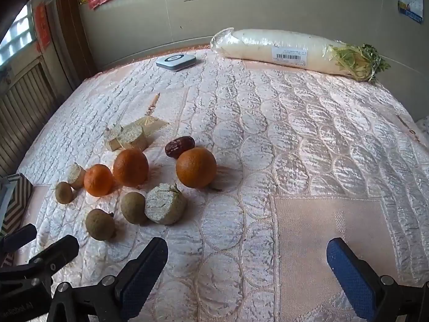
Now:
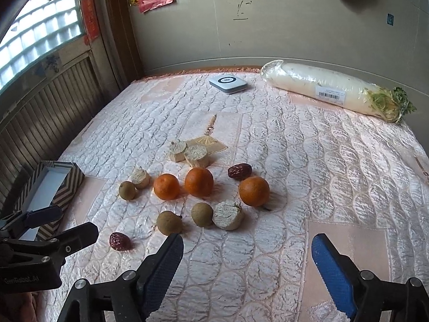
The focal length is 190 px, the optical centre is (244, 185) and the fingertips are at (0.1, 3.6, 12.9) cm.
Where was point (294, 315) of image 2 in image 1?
out of view
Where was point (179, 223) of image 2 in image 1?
[110, 222]
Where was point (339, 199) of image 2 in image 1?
[314, 165]
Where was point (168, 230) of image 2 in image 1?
[96, 233]
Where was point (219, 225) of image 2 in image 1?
[153, 218]
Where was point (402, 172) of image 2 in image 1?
[386, 129]
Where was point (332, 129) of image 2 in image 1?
[295, 90]
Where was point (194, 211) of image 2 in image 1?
[122, 204]
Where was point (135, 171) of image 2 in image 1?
[71, 169]
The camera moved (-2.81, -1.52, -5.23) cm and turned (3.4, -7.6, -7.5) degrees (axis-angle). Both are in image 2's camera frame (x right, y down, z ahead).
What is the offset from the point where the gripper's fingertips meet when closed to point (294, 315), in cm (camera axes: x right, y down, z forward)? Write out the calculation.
Match in image 1: out of view, so can't triangulate
Depth by eye ≈ 13.5 cm
Right of the camera ≈ 4.4 cm
Down from the camera ≈ 11.5 cm
Offset = (right, down, depth) - fingertips = (4.4, 11.5, 13.5) - (0.1, 3.6, 12.9) = (4.3, 7.9, 0.6) cm
Would the fingertips close on that exact spot? no
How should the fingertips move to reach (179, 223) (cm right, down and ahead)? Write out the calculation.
Match in image 1: (110, 222)
Lens distortion: too large to triangulate
Depth by eye ≈ 18.7 cm
Right of the camera ≈ -6.7 cm
Down from the camera ≈ 3.9 cm
Offset = (right, down, depth) - fingertips = (-6.7, 3.9, 18.7) - (0.1, 3.6, 12.9) = (-6.8, 0.3, 5.8) cm
Would the fingertips close on that exact spot? no
